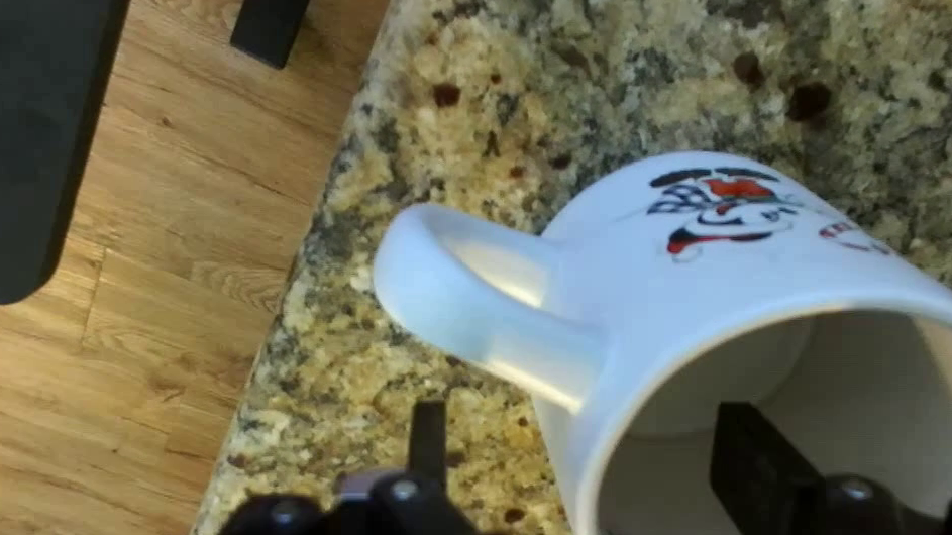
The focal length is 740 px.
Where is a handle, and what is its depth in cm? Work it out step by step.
Location: (543, 350)
Opposite edges: (383, 242), (601, 347)
Span in pixels = √((601 - 383)² + (347 - 242)²) = 242 px
Physical span ≈ 5.0 cm
Distance = focal length · physical span / span in pixels = 740 · 5.0 / 242 = 15.3 cm
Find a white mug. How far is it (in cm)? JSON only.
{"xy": [701, 292], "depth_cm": 13.4}
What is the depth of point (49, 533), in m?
1.299
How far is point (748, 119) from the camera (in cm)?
21.1
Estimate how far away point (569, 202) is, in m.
0.213
